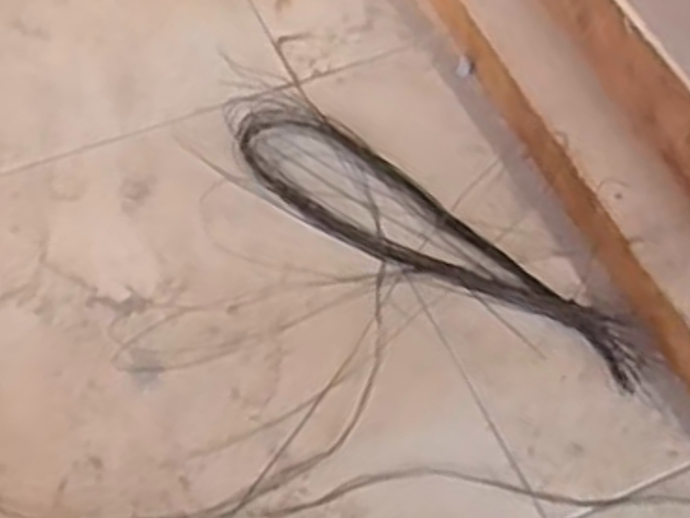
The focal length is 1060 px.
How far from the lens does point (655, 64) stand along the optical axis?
0.80 metres

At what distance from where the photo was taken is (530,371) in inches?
31.47

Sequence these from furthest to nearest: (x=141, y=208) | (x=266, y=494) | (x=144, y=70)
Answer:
1. (x=144, y=70)
2. (x=141, y=208)
3. (x=266, y=494)

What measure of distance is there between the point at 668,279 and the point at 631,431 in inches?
4.59

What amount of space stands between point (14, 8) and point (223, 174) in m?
0.33

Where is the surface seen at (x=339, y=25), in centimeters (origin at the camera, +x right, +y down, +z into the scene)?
(-0.5, -23.3, 106.2)

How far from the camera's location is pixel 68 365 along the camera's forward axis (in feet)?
2.73

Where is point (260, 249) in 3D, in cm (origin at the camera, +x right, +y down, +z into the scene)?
(-7.0, -0.8, 89.3)

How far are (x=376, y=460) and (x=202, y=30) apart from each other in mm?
505

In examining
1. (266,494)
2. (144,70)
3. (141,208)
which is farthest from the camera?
(144,70)

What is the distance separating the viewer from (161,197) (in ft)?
3.06

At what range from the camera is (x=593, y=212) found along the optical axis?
83.7 centimetres

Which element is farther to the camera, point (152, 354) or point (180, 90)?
point (180, 90)

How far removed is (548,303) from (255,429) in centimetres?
24.5

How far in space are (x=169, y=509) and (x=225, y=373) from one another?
113 mm

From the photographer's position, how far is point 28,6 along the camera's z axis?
1100 mm

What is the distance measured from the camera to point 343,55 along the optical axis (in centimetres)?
103.6

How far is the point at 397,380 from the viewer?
79.4cm

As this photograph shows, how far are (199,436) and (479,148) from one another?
34.7 centimetres

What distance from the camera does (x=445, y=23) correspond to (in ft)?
3.41

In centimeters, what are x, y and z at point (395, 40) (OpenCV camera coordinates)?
(4.9, -21.4, 104.0)

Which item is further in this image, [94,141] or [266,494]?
[94,141]

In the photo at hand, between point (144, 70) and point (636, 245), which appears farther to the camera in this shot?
point (144, 70)
